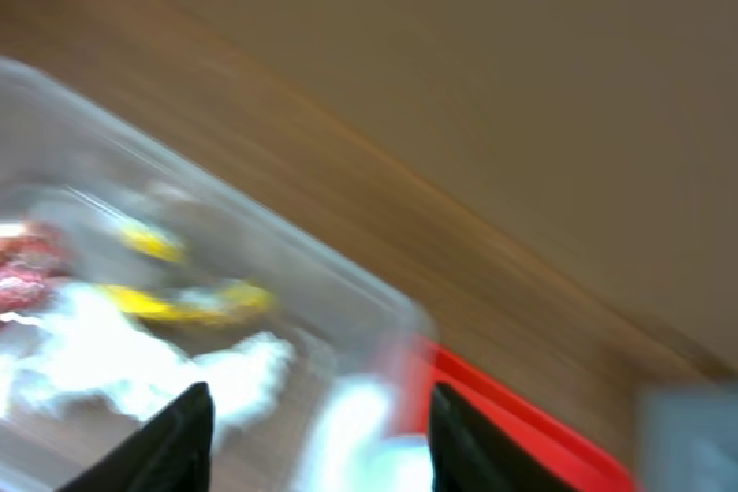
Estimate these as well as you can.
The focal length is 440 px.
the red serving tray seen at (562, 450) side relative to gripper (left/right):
right
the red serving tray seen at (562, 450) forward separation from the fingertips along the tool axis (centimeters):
21.4
